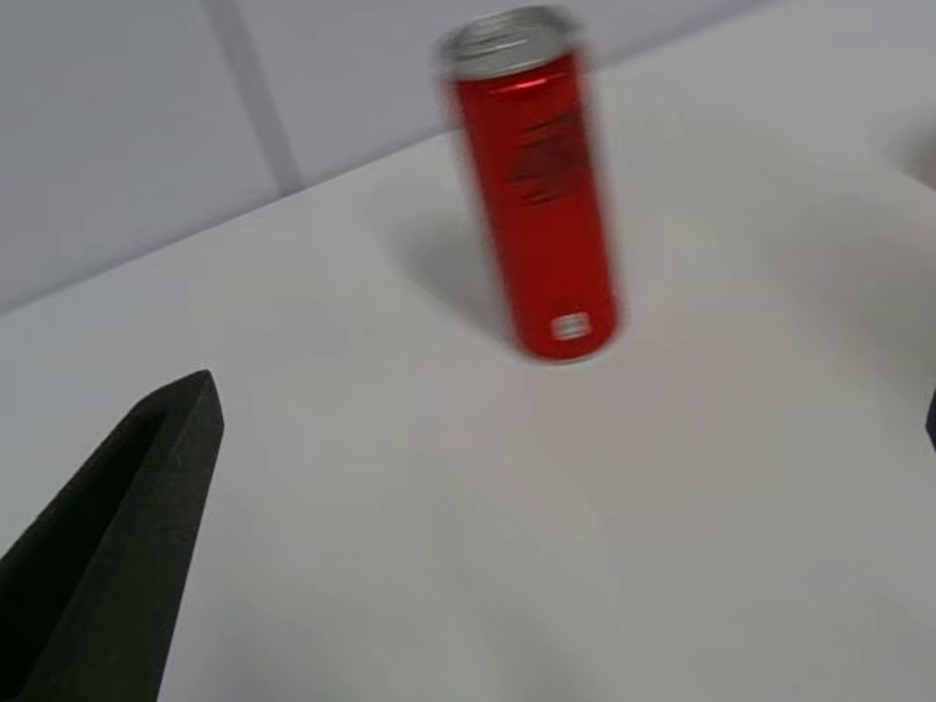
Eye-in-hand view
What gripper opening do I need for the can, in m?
0.05 m

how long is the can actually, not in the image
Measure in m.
0.15 m

